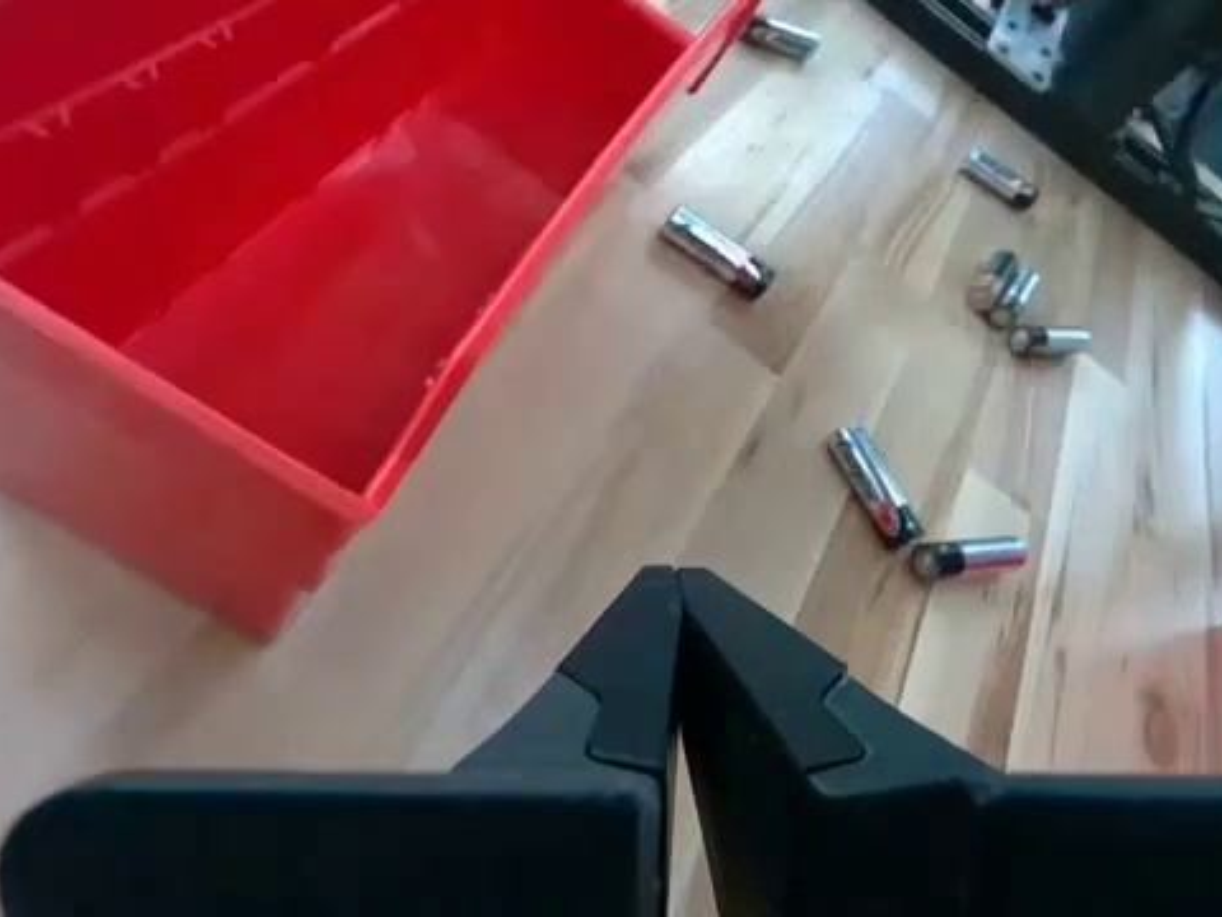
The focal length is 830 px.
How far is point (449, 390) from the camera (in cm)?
13.4
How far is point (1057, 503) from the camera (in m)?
0.363
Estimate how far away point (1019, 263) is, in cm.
44.2
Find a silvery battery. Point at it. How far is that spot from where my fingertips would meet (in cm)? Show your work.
Where the fingertips would meet: at (685, 610), depth ~ 11.0 cm
Silvery battery: at (854, 454), depth ~ 30.9 cm
Ahead = object depth - fingertip depth = 30.9 - 11.0 = 19.9 cm
Right of the fingertips ~ 8.2 cm
Down from the fingertips ~ -2.3 cm
Straight-line distance = sqrt(ahead**2 + right**2 + down**2) = sqrt(19.9**2 + 8.2**2 + (-2.3)**2) = 21.6 cm
